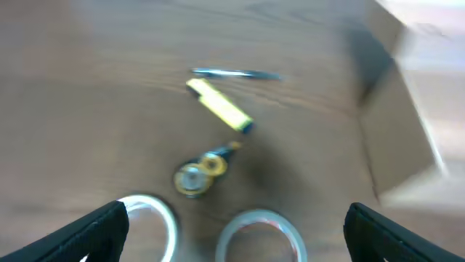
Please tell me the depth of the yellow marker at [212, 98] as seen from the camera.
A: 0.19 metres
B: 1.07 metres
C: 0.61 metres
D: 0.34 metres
D: 0.34 metres
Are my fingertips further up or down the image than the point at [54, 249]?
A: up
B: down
A: up
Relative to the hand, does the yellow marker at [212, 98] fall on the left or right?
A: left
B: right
A: left
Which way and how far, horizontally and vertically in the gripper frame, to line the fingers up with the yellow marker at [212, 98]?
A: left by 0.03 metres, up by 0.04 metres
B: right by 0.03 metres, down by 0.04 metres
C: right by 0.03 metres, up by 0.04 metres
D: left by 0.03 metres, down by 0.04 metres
D: left by 0.03 metres, down by 0.04 metres
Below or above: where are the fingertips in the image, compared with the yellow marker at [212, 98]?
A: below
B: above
A: below
